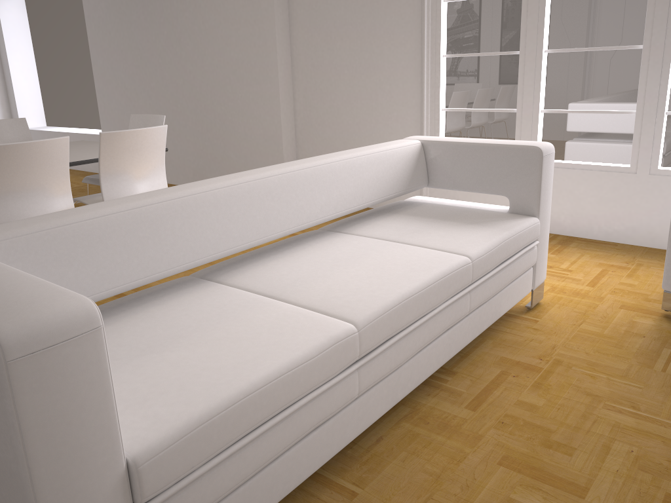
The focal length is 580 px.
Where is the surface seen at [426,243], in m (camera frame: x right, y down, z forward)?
(0.38, 0.02, 2.43)

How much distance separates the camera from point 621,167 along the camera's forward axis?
154 inches

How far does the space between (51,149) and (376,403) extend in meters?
2.38

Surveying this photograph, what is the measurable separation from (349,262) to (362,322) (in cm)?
49

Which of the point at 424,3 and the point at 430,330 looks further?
the point at 424,3

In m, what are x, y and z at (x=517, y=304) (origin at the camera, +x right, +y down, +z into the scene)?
(0.96, 0.35, 3.08)

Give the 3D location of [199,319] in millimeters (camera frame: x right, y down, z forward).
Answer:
(-409, 243, 1747)

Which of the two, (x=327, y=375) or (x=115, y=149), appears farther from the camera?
(x=115, y=149)

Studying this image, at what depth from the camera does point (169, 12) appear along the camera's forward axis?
612cm

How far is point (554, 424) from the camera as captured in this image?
2060 mm

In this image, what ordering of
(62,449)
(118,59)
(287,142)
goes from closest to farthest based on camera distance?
1. (62,449)
2. (287,142)
3. (118,59)

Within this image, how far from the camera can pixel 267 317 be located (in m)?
1.75

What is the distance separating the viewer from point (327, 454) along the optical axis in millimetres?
1705

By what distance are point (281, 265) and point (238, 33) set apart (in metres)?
4.02

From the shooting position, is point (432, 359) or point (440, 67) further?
point (440, 67)

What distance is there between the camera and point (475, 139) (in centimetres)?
305

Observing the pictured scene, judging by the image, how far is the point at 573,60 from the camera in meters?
3.98

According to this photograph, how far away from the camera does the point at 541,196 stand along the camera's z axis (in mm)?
2815

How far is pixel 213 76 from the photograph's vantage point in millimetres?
5938

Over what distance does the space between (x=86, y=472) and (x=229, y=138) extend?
5.20 meters

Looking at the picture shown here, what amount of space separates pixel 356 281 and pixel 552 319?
4.46ft

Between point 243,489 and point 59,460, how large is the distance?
1.75 feet

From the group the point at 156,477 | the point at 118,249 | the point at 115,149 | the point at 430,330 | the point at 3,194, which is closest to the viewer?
the point at 156,477
